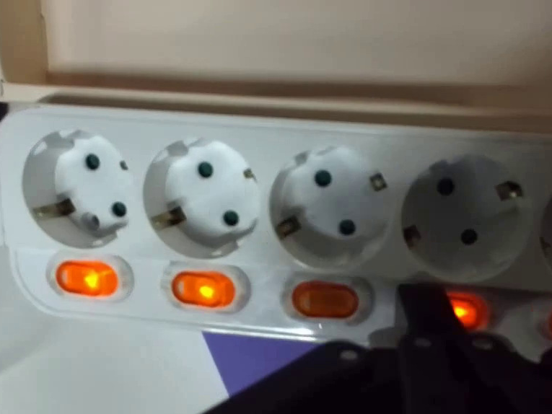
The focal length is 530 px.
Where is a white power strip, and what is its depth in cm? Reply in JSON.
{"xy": [538, 218], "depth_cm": 16.3}
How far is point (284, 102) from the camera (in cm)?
17.4
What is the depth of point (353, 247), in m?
0.183
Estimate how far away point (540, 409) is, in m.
0.096
